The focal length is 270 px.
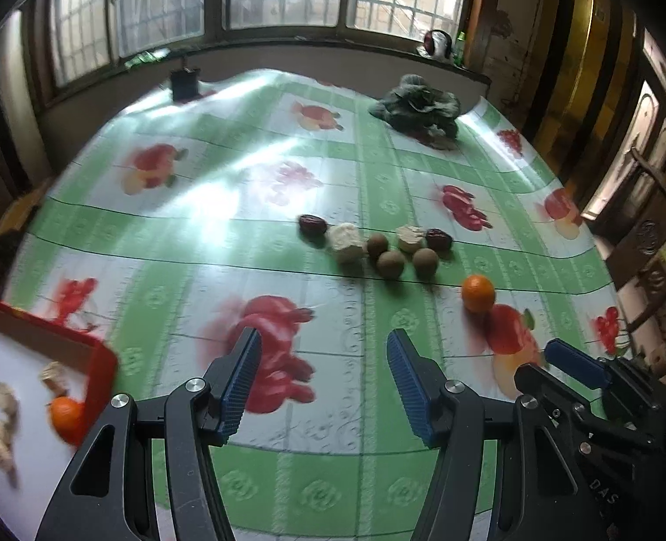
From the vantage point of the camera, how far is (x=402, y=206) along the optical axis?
0.954 ft

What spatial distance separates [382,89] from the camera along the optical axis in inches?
41.85

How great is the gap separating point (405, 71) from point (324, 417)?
1.367 metres

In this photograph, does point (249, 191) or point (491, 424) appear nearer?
point (491, 424)

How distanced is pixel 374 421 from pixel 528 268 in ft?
0.813

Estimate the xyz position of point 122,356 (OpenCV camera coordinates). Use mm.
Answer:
(-160, 66, 152)

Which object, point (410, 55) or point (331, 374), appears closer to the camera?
point (331, 374)

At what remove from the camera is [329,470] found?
5.11 inches

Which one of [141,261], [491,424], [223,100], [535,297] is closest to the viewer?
[491,424]

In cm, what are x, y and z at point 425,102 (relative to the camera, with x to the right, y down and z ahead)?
(17.7, -31.6, 41.5)

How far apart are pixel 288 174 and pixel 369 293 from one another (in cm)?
18.2

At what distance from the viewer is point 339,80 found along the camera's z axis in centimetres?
102.5

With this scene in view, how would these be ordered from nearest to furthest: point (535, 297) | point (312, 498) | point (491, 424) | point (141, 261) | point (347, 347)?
point (491, 424) → point (312, 498) → point (347, 347) → point (141, 261) → point (535, 297)

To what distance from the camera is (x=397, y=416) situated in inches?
6.13

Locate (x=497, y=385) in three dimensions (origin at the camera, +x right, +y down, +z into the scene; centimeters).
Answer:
(13.2, 9.1, 17.2)

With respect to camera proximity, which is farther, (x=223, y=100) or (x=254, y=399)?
(x=223, y=100)

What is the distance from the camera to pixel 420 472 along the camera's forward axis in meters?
0.131

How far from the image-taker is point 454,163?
39.2 centimetres

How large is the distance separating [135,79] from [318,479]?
1635 mm

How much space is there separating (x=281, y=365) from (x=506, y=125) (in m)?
0.582

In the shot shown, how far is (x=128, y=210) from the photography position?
0.790ft

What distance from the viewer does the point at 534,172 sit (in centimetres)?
35.4

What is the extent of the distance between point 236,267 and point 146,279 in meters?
0.087
